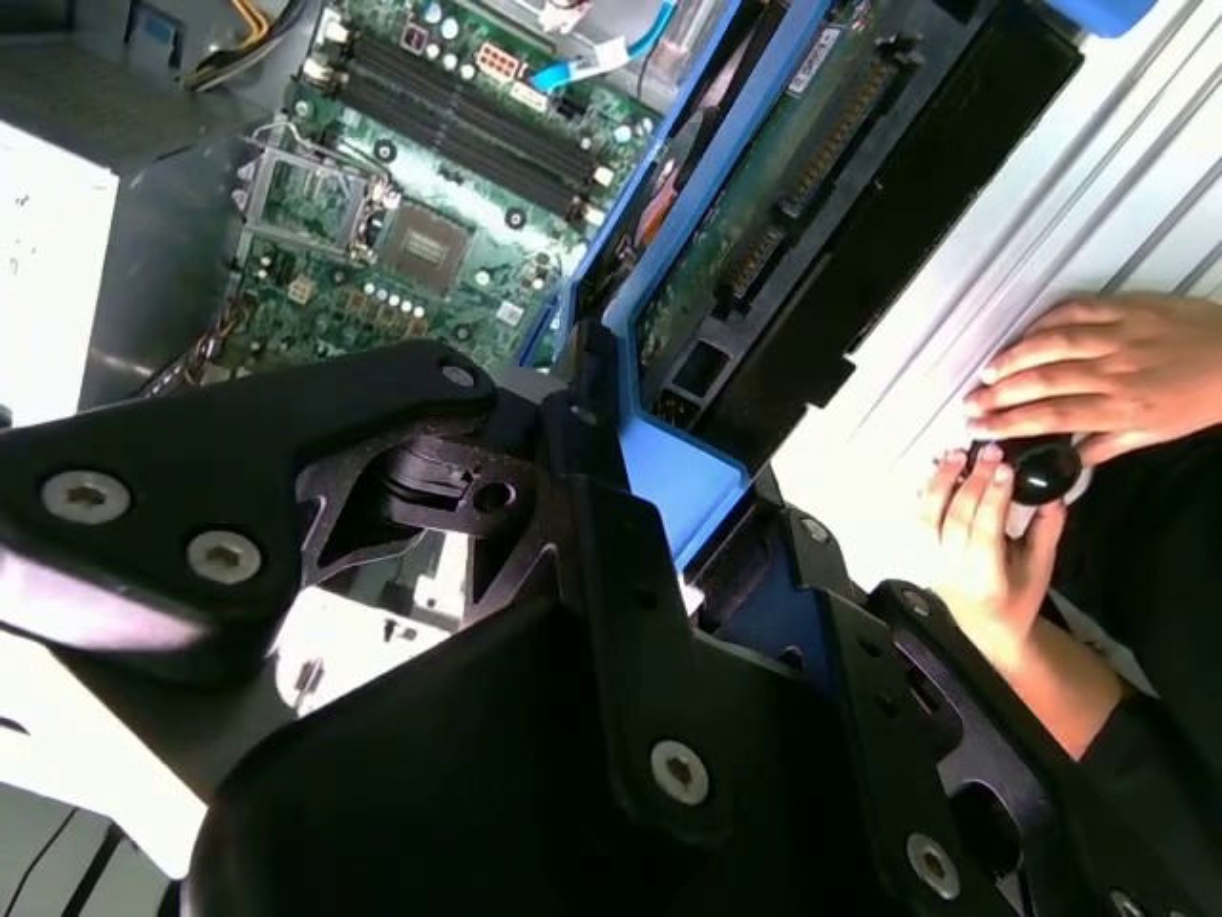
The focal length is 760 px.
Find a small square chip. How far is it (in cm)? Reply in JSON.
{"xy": [426, 243], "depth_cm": 41.3}
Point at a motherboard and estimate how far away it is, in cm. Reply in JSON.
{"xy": [422, 199], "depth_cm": 40.2}
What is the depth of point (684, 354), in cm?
13.4
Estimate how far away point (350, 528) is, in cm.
10.2
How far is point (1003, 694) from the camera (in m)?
0.108
